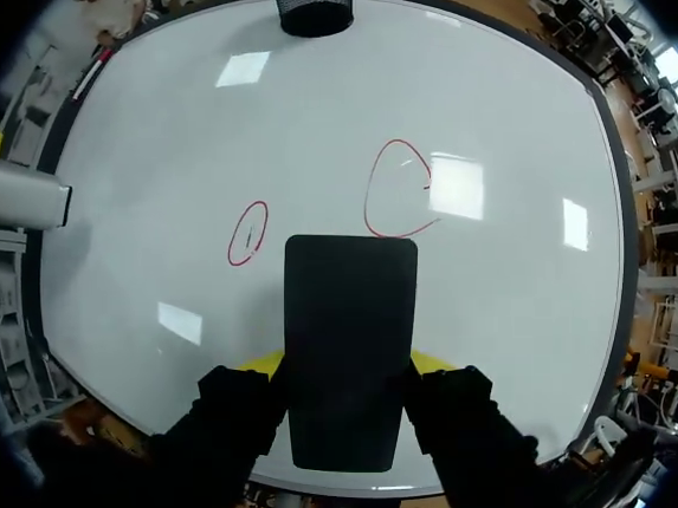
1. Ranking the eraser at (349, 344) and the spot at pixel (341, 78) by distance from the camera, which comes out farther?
the spot at pixel (341, 78)
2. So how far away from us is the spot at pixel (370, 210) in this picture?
~0.176 meters
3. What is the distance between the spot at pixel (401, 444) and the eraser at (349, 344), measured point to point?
~0.164 meters
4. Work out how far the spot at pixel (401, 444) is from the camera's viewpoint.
~0.166 meters
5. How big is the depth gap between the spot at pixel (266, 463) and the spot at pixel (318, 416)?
~0.079 meters
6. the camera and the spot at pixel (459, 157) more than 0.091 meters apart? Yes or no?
yes
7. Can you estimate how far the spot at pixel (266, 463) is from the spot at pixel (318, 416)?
~0.165 meters
